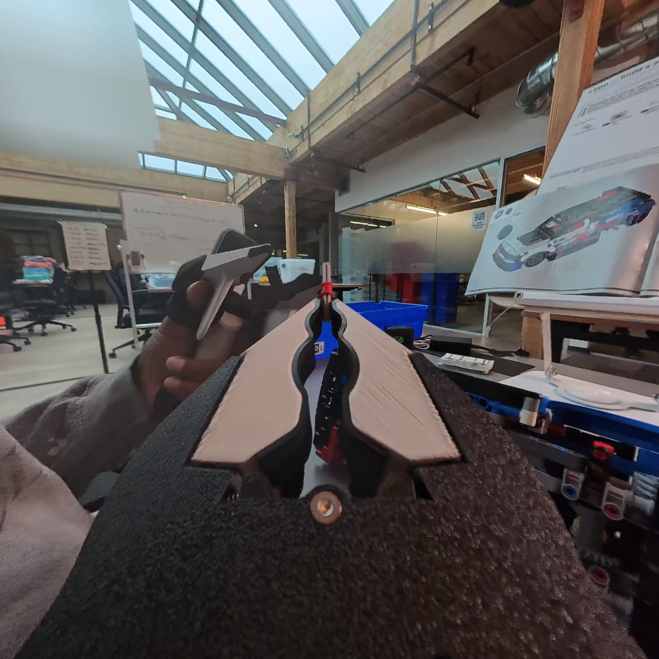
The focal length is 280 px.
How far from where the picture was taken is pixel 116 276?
2.853 meters

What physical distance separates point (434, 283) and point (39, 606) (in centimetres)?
521.8

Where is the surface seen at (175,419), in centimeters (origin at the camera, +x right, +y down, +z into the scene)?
(-4.0, 2.4, 7.3)

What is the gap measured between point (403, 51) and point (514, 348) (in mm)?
3702

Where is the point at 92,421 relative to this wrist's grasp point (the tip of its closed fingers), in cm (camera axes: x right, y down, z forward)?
(-20.0, 9.2, 8.0)

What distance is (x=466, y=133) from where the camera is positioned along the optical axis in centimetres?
394.1

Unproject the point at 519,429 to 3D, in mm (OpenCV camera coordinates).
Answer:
(123, 65, 179)

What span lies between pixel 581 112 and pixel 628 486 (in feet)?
2.279

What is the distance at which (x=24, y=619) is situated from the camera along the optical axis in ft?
0.398

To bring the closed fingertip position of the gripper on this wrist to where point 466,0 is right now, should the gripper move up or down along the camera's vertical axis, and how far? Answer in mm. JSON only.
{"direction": "up", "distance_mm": 3034}

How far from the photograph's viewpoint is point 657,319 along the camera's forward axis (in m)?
0.343

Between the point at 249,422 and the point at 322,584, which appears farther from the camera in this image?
the point at 249,422

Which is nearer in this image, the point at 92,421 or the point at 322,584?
the point at 322,584

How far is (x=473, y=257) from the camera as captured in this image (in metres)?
4.141

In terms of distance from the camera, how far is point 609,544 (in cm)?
13.9

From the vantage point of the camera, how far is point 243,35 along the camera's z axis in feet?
15.156

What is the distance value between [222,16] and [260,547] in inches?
272.50

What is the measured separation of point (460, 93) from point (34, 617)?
547.1cm

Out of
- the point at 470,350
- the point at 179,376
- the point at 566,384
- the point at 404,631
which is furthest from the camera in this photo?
the point at 470,350

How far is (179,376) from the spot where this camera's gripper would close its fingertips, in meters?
0.144

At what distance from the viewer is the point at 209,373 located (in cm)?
22.3

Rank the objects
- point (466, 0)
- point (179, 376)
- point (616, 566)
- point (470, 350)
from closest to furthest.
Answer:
point (616, 566) → point (179, 376) → point (470, 350) → point (466, 0)

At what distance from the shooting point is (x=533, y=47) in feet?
10.365

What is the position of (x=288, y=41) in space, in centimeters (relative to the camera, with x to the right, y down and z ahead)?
(-65.1, -461.5, 442.8)

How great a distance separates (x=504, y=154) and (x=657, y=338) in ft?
10.762

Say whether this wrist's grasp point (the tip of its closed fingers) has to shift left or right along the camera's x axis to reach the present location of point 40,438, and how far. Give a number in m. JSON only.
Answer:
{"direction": "left", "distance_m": 0.233}

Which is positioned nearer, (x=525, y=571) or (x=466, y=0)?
(x=525, y=571)
